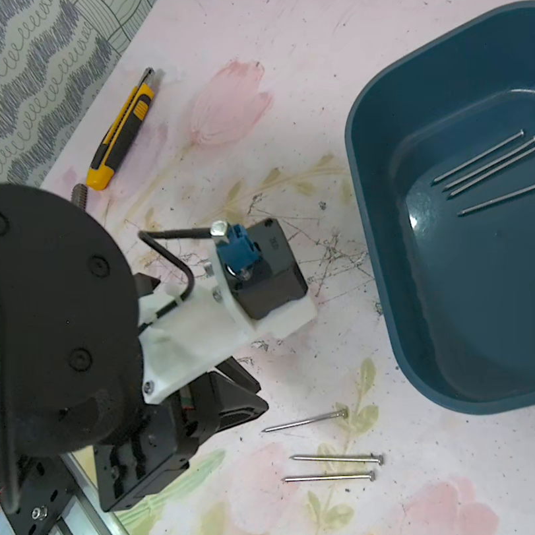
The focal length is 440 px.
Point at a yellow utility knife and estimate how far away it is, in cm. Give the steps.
Location: (121, 134)
Opposite edges: (92, 188), (154, 70)
Apparent size = √((154 − 92)² + (188 − 70)²) = 133 px
True size ≈ 16.1 cm
Distance from the camera = focal length × true size / apparent size = 440 × 16.1 / 133 = 53.3 cm
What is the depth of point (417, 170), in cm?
36.4
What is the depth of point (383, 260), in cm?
29.0
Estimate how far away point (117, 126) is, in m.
0.54
